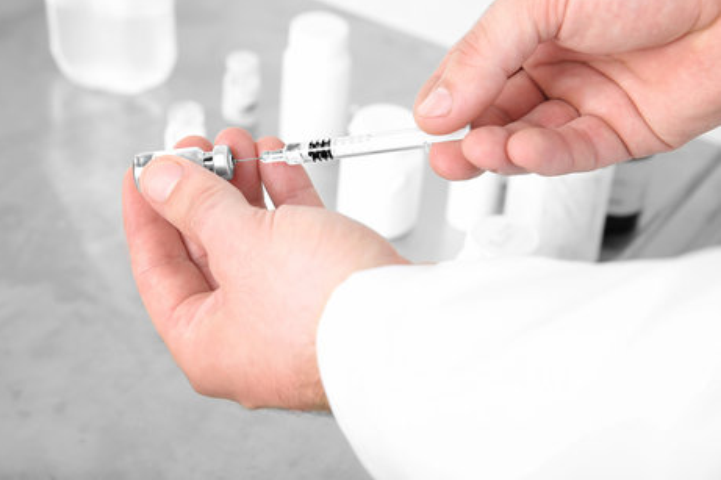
| width (the white cylindrical container seen at column 316, row 86) | 33 mm |
| the white cylindrical container seen at column 316, row 86 size along longest axis | 93 mm |
| the white cylindrical container seen at column 316, row 86 depth | 737 mm |
